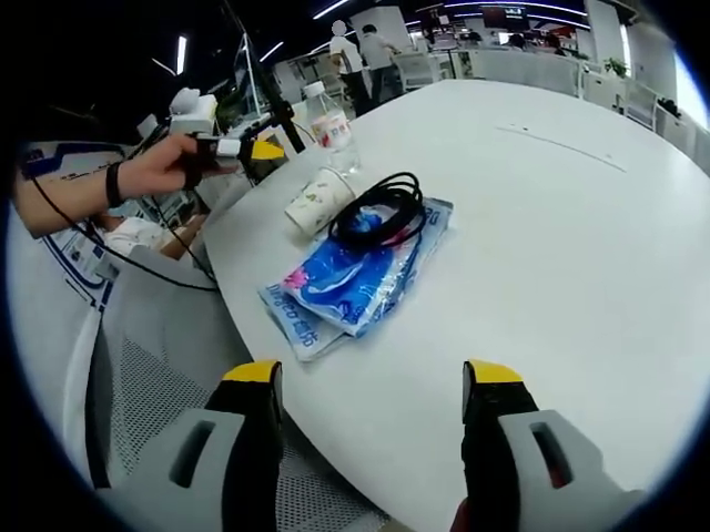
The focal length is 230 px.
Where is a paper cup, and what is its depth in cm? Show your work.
Pixel: (328, 193)
Edges: (296, 225), (343, 178)
Span in the image = √((343 - 296)² + (225 - 178)²) = 66 px
Real span ≈ 8.5 cm
Distance = focal length × real span / span in the image = 230 × 8.5 / 66 = 29.6 cm
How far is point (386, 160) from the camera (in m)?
0.392
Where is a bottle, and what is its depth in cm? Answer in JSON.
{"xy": [328, 122], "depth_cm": 31.7}
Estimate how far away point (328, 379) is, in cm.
18.1
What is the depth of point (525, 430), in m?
0.044
